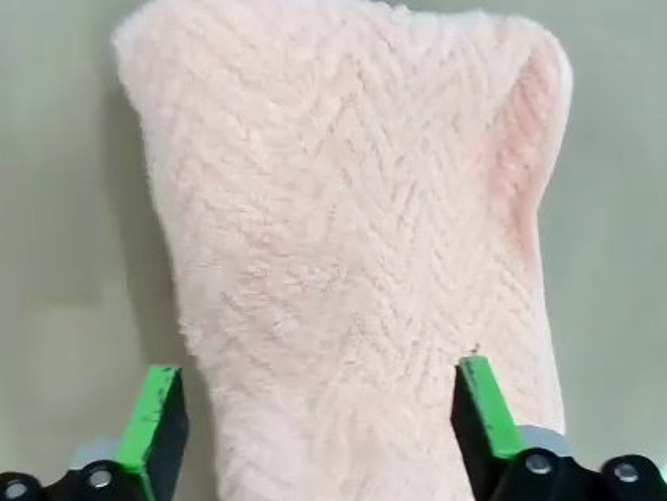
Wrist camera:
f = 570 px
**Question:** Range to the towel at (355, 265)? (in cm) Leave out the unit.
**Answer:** 20.8

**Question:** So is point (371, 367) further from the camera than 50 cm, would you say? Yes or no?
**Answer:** No.

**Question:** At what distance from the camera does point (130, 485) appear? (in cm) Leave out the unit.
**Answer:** 9.4

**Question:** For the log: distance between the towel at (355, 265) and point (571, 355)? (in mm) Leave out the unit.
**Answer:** 262

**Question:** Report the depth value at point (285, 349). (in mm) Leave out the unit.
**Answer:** 201

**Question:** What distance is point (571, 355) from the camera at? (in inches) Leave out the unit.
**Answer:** 15.6

